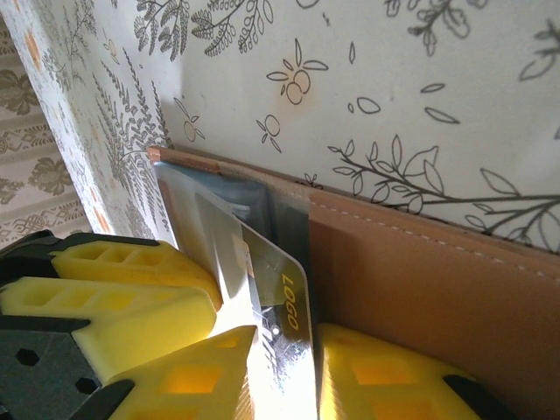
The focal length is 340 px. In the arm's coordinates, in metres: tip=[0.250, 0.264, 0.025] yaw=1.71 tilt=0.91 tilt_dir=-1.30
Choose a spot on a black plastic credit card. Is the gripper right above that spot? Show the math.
Black plastic credit card: at (288, 302)
Spot straight below the gripper: (286, 339)
Offset right in the picture ≈ 0.001 m
Offset up in the picture ≈ 0.015 m
Picture right, in the arm's axes = (cos(yaw), sin(yaw)) = (cos(1.71), sin(1.71)) = (-0.139, 0.990)
Picture up, in the arm's axes = (-sin(yaw), cos(yaw)) = (-0.990, -0.139)
Move = offset right · picture right + offset up · picture up = 0.001 · (-0.139, 0.990) + 0.015 · (-0.990, -0.139) = (-0.015, -0.001) m
New position = tip + move = (0.250, 0.264) + (-0.015, -0.001) = (0.235, 0.263) m
Length of the move = √((-0.015)² + (-0.001)²) = 0.015 m
Lined up (within 0.02 m)? 0.015 < 0.02, so yes
